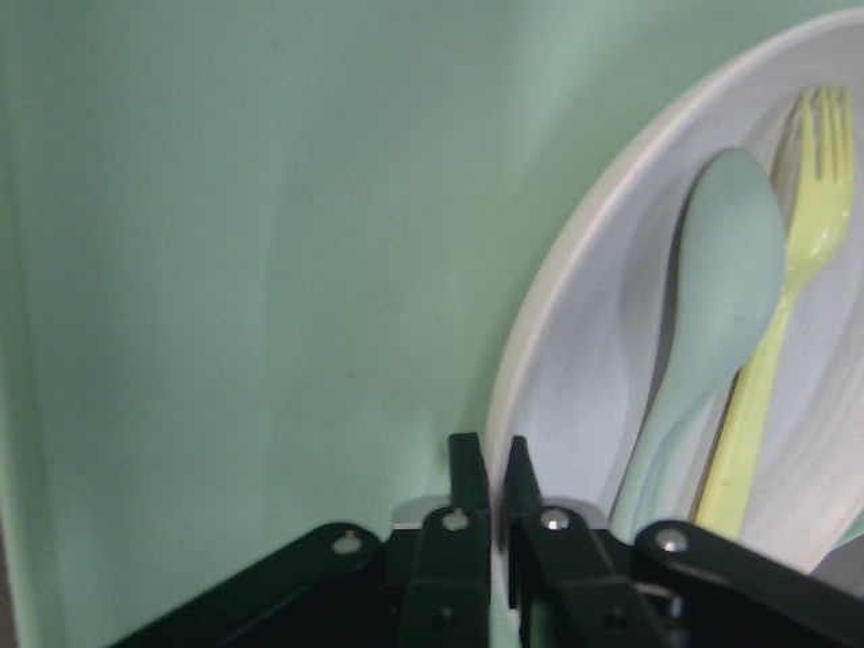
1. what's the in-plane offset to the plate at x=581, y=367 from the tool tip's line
To aim the arm at the plate, jog it 1.0 inches right and 0.9 inches up.
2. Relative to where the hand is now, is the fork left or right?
To reach the fork, the hand has to go right.
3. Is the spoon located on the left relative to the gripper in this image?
No.
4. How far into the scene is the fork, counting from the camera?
From the viewpoint of this photo, the fork is 6.7 inches away.
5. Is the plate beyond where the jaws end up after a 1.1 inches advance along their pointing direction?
No.
